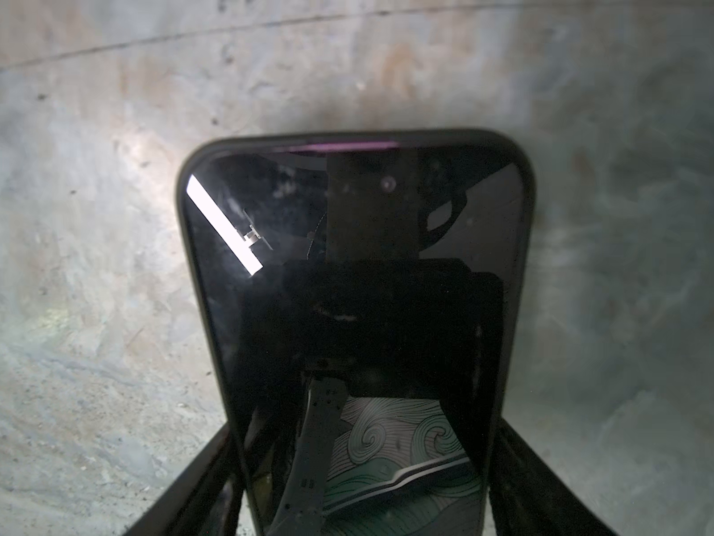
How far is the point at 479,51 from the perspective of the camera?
0.075 m

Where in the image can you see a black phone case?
(523, 229)

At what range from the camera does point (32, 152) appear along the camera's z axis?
85 millimetres

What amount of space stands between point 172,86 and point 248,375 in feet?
0.238

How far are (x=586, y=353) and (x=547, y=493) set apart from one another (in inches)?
2.14

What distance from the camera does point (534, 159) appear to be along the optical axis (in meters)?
0.082

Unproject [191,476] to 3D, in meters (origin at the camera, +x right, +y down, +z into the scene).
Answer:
(-0.038, 0.045, 0.071)

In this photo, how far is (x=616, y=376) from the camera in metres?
0.103

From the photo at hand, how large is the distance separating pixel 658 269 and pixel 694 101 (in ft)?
0.145

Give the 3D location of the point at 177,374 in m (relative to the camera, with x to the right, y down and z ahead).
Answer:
(-0.062, 0.035, 0.106)

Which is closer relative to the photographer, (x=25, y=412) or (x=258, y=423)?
(x=258, y=423)

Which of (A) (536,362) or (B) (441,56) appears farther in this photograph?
(A) (536,362)

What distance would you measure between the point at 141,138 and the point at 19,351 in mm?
84

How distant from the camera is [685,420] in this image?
0.356 ft

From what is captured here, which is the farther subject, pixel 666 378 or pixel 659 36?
pixel 666 378

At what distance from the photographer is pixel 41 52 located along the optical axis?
77 mm

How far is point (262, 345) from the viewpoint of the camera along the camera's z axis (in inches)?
2.99

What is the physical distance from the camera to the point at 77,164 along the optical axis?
85 millimetres
